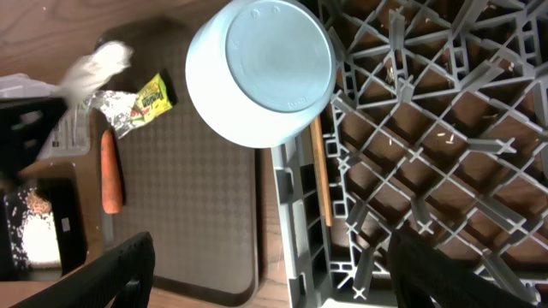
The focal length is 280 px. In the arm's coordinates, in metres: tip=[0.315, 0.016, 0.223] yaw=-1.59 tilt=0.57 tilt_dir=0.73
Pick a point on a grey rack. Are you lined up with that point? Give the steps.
Grey rack: at (314, 265)
Where the gripper would land: (357, 180)
Gap right in the image ≈ -0.035 m
Gap up in the image ≈ -0.086 m
Image right, in the arm's axes = (cos(yaw), sin(yaw)) = (cos(-1.59), sin(-1.59)) = (-0.019, -1.000)
Image up, in the arm's axes = (-sin(yaw), cos(yaw)) = (1.000, -0.019)
Move = gap right × image right + gap up × image up = -0.035 × (-0.019, -1.000) + (-0.086) × (1.000, -0.019) = (-0.085, 0.037) m
New position = tip + move = (0.315, 0.016) + (-0.085, 0.037) = (0.230, 0.053) m
Distance to move = √((-0.085)² + 0.037²) = 0.093 m
Lined up (within 0.02 m)? 0.093 ≥ 0.02, so no
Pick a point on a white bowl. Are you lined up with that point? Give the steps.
White bowl: at (261, 65)
Where the gripper would land: (357, 180)
Gap right in the image ≈ -0.044 m
Gap up in the image ≈ 0.092 m
Image right, in the arm's axes = (cos(yaw), sin(yaw)) = (cos(-1.59), sin(-1.59)) = (-0.019, -1.000)
Image up, in the arm's axes = (-sin(yaw), cos(yaw)) = (1.000, -0.019)
Move = gap right × image right + gap up × image up = -0.044 × (-0.019, -1.000) + 0.092 × (1.000, -0.019) = (0.093, 0.042) m
New position = tip + move = (0.315, 0.016) + (0.093, 0.042) = (0.408, 0.058) m
Distance to move = √(0.093² + 0.042²) = 0.102 m
Lined up (within 0.02 m)? 0.102 ≥ 0.02, so no
